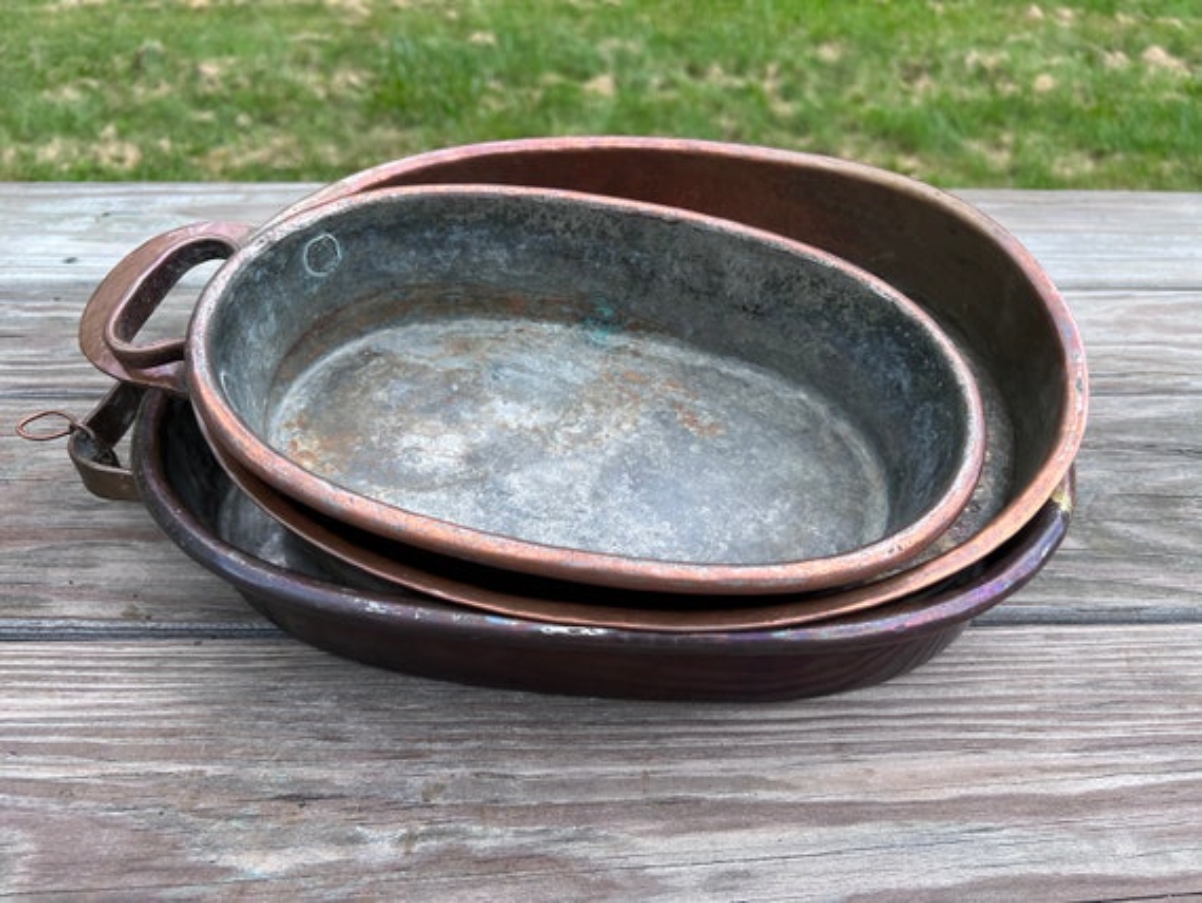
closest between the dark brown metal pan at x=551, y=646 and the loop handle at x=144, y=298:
dark brown metal pan
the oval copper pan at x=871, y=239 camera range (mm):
733
